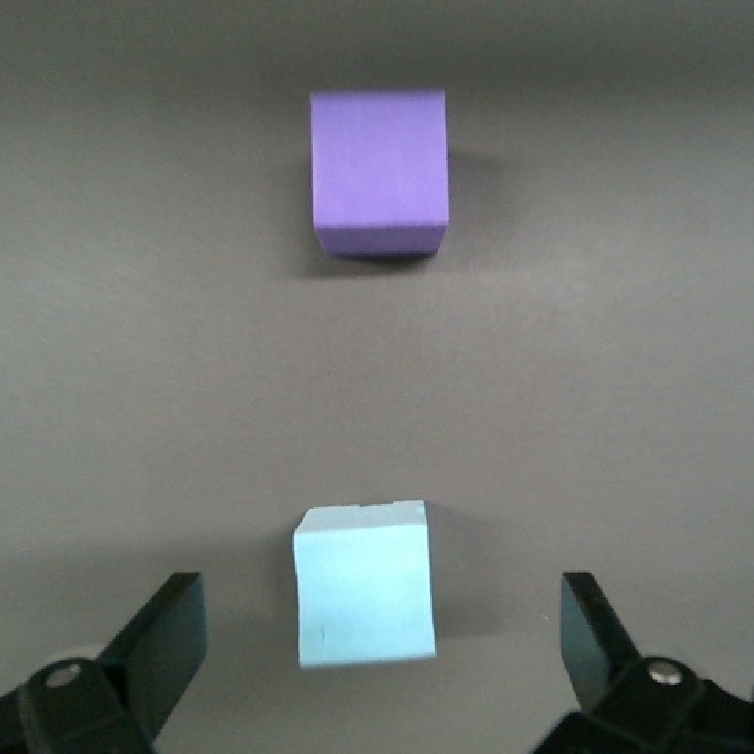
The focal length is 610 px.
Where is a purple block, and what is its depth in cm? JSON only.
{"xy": [377, 168], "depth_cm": 28.5}
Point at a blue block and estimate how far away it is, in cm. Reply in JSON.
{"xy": [362, 585], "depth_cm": 27.4}
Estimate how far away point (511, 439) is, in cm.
33.8
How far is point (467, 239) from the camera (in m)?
0.339
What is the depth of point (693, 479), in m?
0.341
